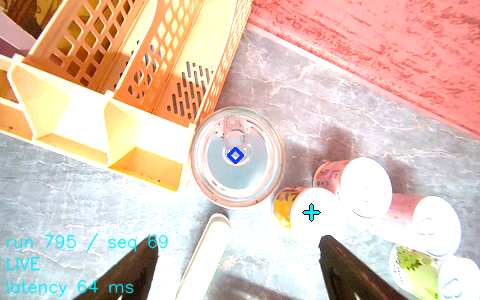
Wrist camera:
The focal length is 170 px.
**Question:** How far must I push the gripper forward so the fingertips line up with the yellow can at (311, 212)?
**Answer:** 8 cm

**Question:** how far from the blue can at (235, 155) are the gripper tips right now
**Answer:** 7 cm

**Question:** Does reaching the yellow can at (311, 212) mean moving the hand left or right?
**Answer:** right

